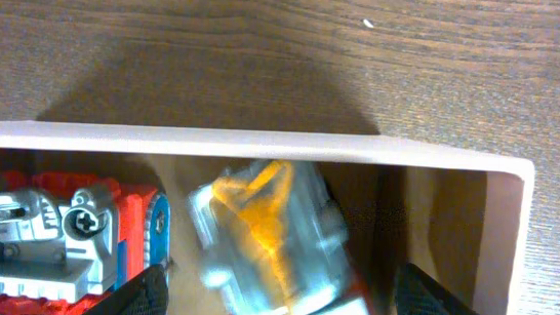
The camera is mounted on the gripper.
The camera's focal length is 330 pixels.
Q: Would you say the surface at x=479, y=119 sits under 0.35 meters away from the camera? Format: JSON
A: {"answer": true}
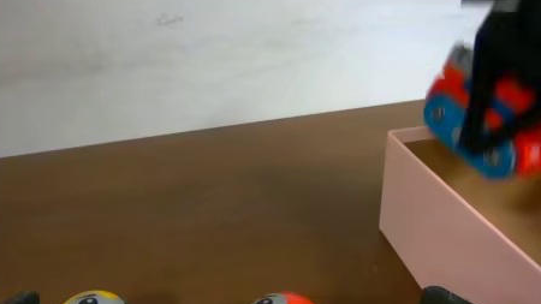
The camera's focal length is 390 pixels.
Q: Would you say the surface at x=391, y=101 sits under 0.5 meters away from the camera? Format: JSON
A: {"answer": false}
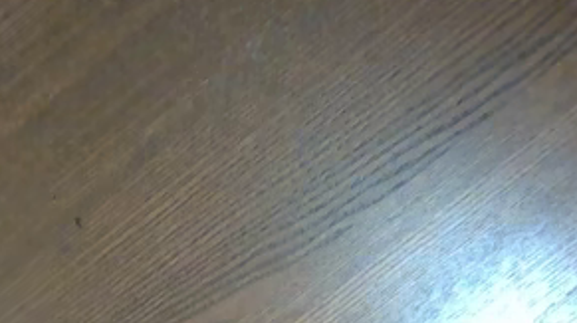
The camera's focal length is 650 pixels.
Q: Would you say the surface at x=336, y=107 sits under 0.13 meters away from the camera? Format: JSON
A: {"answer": false}
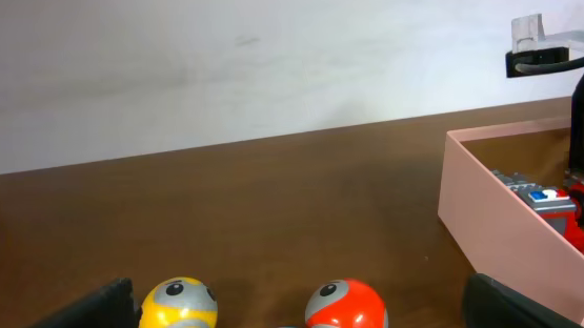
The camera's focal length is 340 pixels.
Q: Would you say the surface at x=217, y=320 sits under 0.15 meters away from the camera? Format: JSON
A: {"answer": false}
